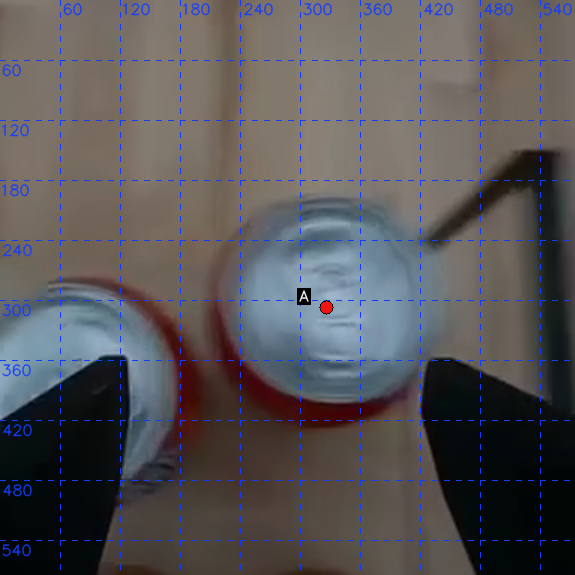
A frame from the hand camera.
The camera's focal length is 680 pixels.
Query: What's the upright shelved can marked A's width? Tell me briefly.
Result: Around 59 mm across.
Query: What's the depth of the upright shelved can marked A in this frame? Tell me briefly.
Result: 172 mm, roughly.
